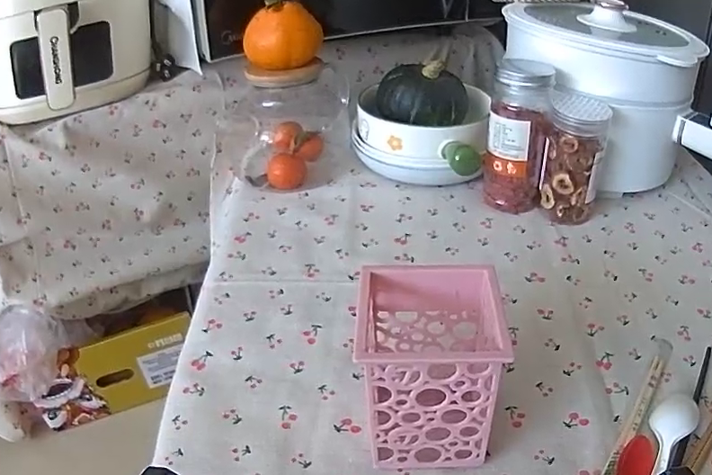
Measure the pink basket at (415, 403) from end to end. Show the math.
Real size ≈ 12.0 cm
Edges: (432, 266), (435, 467)
Apparent size = √((435 - 432)² + (467 - 266)²) = 201 px
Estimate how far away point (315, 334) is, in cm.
41.6
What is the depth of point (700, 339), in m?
0.425
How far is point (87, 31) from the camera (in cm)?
50.1
